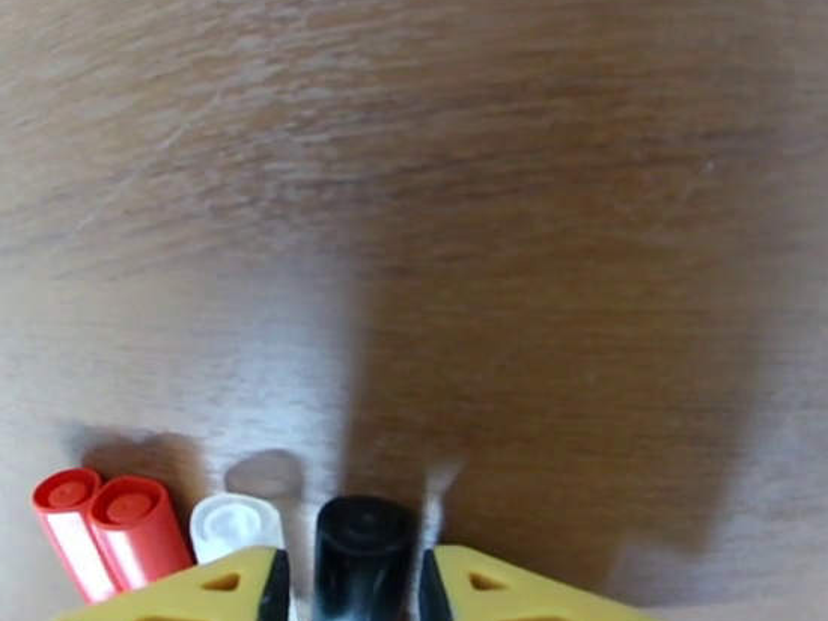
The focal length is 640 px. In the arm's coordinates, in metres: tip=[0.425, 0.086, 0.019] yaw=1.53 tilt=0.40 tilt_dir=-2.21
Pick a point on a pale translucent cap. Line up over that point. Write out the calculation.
Pale translucent cap: at (228, 522)
Going straight down, the gripper lands at: (385, 555)
Offset right in the picture ≈ -0.028 m
Offset up in the picture ≈ -0.001 m
Picture right, in the arm's axes = (cos(yaw), sin(yaw)) = (cos(1.53), sin(1.53)) = (0.041, 0.999)
Picture up, in the arm's axes = (-sin(yaw), cos(yaw)) = (-0.999, 0.041)
Move = offset right × picture right + offset up × picture up = -0.028 × (0.041, 0.999) + (-0.001) × (-0.999, 0.041) = (0.000, -0.028) m
Target = tip + move = (0.425, 0.086) + (0.000, -0.028) = (0.425, 0.058) m
Length of the move = √(0.000² + (-0.028)²) = 0.028 m
Lined up before moving (within 0.02 m)? 0.028 ≥ 0.02, so no
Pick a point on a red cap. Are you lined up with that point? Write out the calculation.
Red cap: at (131, 519)
Going straight down, the gripper lands at: (385, 555)
Offset right in the picture ≈ -0.047 m
Offset up in the picture ≈ -0.004 m
Picture right, in the arm's axes = (cos(yaw), sin(yaw)) = (cos(1.53), sin(1.53)) = (0.041, 0.999)
Picture up, in the arm's axes = (-sin(yaw), cos(yaw)) = (-0.999, 0.041)
Move = offset right × picture right + offset up × picture up = -0.047 × (0.041, 0.999) + (-0.004) × (-0.999, 0.041) = (0.002, -0.047) m
Target = tip + move = (0.425, 0.086) + (0.002, -0.047) = (0.427, 0.039) m
Length of the move = √(0.002² + (-0.047)²) = 0.047 m
Lined up (within 0.02 m)? 0.047 ≥ 0.02, so no
